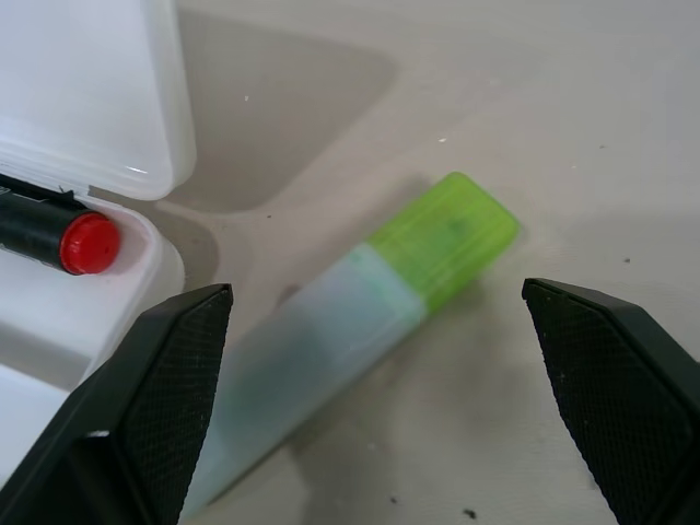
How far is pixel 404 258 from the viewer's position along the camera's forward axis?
10.9cm

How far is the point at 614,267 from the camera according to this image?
0.119 meters

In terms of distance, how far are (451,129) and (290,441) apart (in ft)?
0.359

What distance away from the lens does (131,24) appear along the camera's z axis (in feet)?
0.288

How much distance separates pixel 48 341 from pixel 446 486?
0.372ft

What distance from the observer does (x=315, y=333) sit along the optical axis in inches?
4.03

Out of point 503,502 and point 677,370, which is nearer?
point 677,370

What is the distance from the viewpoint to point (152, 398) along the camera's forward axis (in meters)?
0.062

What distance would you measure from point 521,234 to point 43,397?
139 millimetres

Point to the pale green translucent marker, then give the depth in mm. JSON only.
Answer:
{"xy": [361, 317], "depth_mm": 103}

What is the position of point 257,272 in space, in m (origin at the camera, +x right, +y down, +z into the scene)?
(-0.026, 0.003, 0.127)

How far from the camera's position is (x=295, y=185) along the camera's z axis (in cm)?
13.9

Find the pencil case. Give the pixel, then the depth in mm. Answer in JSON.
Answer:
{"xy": [88, 143], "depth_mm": 121}

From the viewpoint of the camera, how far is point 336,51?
6.42 inches

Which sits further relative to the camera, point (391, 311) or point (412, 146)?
point (412, 146)

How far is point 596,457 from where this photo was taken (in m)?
0.074

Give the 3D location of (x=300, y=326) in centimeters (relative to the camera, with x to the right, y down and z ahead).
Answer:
(-1.1, 1.5, 10.3)

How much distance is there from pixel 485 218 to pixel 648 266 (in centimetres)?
5.0

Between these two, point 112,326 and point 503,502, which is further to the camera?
point 112,326
